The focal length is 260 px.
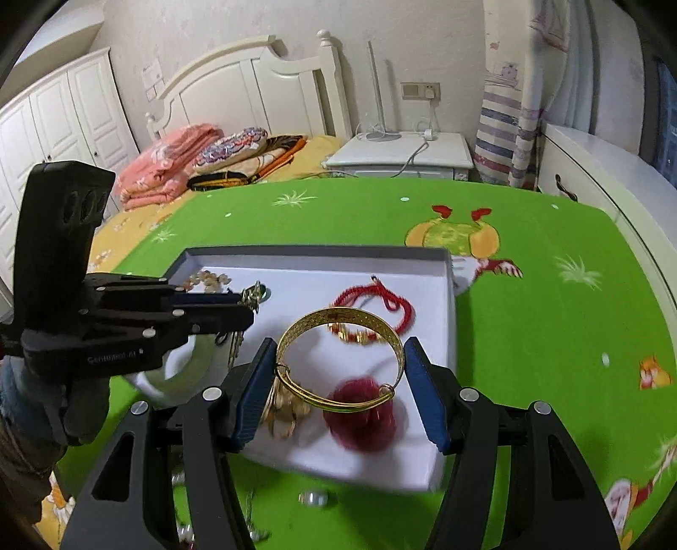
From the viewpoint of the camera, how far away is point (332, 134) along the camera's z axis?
1173 mm

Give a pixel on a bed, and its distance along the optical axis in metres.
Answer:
(321,156), 0.991 metres

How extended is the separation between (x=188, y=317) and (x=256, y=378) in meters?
0.071

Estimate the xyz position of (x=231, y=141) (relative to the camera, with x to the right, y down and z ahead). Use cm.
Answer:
(-47.6, -60.3, 95.9)

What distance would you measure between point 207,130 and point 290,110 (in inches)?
21.23

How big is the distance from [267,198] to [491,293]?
0.351 meters

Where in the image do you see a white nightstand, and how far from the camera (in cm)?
(402, 152), 83.8 cm

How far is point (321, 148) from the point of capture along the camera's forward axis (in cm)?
104.4

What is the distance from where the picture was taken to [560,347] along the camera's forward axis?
0.143 metres

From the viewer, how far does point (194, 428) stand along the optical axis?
5.5cm

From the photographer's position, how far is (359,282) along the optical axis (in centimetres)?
22.6

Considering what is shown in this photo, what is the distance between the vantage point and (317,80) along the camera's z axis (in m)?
0.968

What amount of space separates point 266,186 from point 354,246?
0.300m

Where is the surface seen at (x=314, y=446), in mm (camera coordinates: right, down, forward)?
(-16, 103, 138)

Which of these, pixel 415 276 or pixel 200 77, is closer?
pixel 415 276

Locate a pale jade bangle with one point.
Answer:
(185, 372)

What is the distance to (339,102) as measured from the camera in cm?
101.2

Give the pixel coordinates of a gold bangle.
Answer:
(338,363)

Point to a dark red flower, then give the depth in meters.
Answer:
[360,418], 0.129 meters

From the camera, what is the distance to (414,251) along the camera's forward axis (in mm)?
205

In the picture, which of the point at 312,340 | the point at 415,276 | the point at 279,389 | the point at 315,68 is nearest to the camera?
the point at 279,389

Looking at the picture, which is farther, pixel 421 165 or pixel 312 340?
pixel 421 165

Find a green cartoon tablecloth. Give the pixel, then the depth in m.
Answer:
(550, 317), 0.163 m
